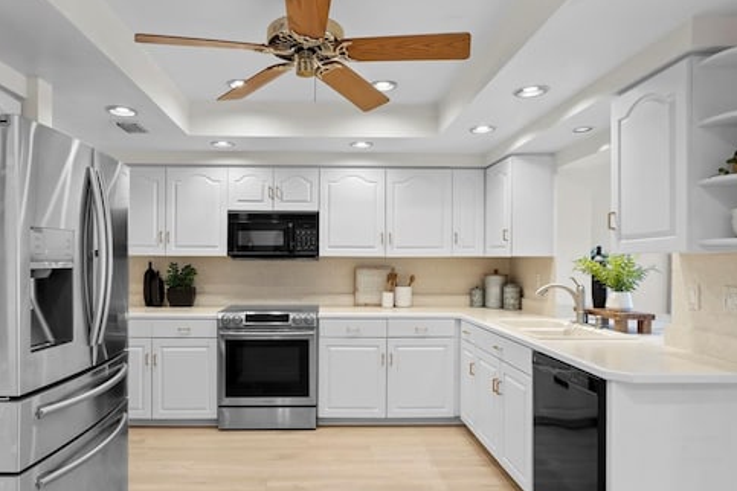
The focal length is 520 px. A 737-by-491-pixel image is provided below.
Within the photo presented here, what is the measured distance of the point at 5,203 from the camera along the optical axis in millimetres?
1535

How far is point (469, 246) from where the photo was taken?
448cm

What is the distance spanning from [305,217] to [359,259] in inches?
28.5

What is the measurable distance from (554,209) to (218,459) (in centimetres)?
303

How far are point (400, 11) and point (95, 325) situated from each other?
6.19 feet

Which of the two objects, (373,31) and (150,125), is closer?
(373,31)

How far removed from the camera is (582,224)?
13.4 feet

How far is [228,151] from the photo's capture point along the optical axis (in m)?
4.19

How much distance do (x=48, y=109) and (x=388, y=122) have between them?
2.19 m

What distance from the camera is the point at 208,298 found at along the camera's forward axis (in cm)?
455

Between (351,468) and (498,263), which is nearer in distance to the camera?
(351,468)

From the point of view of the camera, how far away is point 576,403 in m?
2.22

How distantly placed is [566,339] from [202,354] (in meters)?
2.56

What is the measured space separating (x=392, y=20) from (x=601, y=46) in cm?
91

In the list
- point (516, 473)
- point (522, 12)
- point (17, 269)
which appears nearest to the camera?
point (17, 269)

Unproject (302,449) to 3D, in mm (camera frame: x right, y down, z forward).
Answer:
(-456, 1409, 3493)

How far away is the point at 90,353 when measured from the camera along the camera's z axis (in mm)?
1929

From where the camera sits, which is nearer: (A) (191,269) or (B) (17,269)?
(B) (17,269)

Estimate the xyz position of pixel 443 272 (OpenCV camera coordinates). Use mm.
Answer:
(673, 251, 4804)

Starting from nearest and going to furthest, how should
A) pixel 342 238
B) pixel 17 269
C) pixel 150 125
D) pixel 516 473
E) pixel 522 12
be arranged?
pixel 17 269
pixel 522 12
pixel 516 473
pixel 150 125
pixel 342 238

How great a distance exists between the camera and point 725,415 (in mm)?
2045

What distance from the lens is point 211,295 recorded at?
15.0 ft

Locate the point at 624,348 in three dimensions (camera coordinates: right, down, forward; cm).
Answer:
(123, 50, 258)
